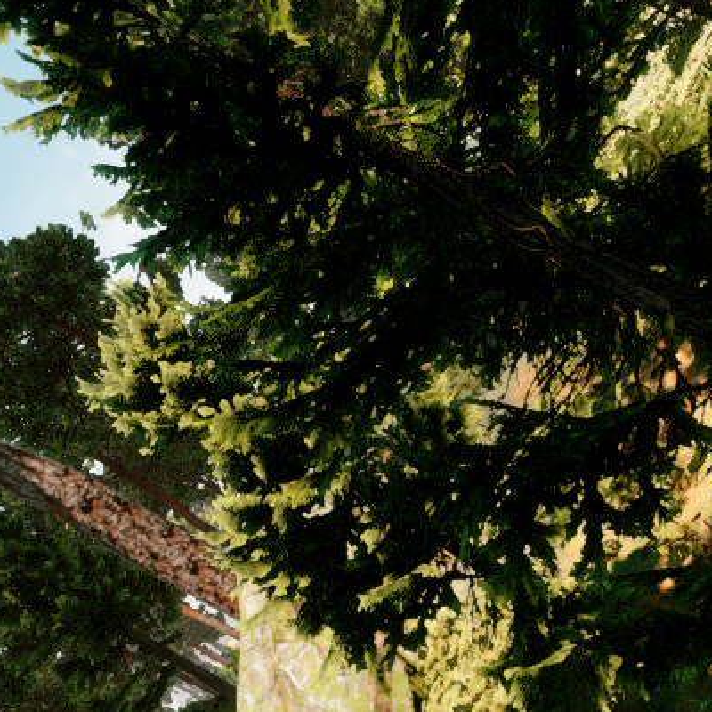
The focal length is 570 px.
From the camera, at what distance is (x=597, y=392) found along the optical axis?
38.1 ft

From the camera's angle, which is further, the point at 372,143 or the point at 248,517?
the point at 248,517

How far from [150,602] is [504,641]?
19123mm

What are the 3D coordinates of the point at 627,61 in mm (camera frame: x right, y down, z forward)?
(4955, -5325, 10630)

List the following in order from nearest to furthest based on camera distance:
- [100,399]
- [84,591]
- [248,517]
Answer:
[248,517], [100,399], [84,591]

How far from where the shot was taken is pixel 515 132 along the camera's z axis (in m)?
2.10

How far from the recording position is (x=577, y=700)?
19.3ft

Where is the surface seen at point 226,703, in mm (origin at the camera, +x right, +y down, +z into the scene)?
(-5162, 14030, 22197)

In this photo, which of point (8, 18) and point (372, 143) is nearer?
point (372, 143)

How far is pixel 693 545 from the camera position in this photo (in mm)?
6031

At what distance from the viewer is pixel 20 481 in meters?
16.3

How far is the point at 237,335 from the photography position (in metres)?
2.55

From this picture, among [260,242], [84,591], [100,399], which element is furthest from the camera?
[84,591]

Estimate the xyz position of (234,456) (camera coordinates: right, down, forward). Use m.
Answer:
(-0.96, 0.81, 4.47)

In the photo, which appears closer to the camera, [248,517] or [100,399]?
[248,517]

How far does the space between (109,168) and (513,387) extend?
856 inches

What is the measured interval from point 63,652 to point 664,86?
56.3m

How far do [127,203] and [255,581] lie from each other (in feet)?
11.3

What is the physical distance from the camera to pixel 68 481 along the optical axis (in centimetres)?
1656

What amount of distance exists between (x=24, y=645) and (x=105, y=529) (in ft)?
30.5

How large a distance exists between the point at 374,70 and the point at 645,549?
703 cm

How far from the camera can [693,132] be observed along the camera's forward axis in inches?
124

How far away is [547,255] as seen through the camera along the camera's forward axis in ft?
7.69
